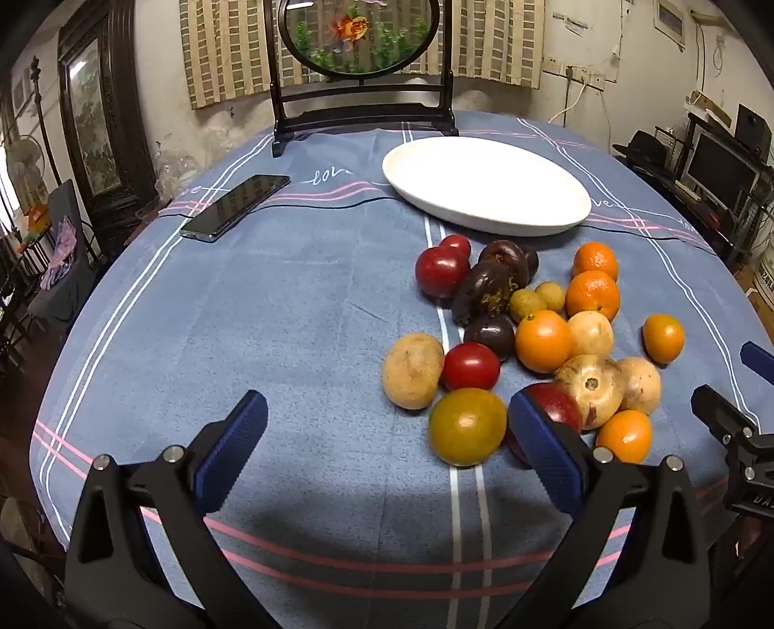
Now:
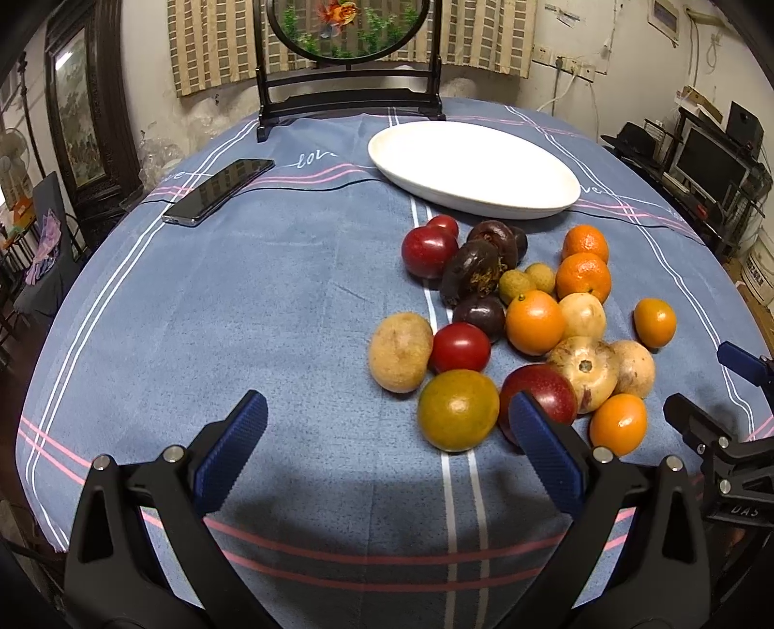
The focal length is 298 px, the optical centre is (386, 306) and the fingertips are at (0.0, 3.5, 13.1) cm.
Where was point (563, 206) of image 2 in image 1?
[574, 222]
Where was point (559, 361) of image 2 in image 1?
[566, 379]
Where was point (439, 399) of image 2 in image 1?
[449, 415]
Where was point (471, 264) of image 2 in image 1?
[482, 285]
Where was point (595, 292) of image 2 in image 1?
[604, 310]
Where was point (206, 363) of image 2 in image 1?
[225, 377]
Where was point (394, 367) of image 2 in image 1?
[406, 386]
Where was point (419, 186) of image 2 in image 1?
[433, 205]
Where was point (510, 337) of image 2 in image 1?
[519, 356]
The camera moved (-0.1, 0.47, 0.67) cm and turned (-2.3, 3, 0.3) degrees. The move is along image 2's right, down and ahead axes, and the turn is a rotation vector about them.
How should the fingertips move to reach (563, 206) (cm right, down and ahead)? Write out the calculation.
In image 1: (574, 222)
Lens distortion: too large to triangulate
Depth by eye: about 23.4 cm
Right of the camera: about 16.7 cm
Down from the camera: about -9.4 cm
From the fingertips = (right, down, depth) - fingertips = (16.7, -9.4, 23.4) - (0.0, 3.5, 13.1) = (16.7, -12.9, 10.3) cm
Between the fingers? no
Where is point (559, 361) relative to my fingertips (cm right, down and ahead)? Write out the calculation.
In image 1: (566, 379)
Lens distortion: too large to triangulate
Depth by eye: about 14.2 cm
Right of the camera: about 9.5 cm
Down from the camera: about 3.0 cm
From the fingertips = (right, down, depth) - fingertips = (9.5, 3.0, 14.2) - (0.0, 3.5, 13.1) = (9.5, -0.5, 1.1) cm
Between the fingers? no
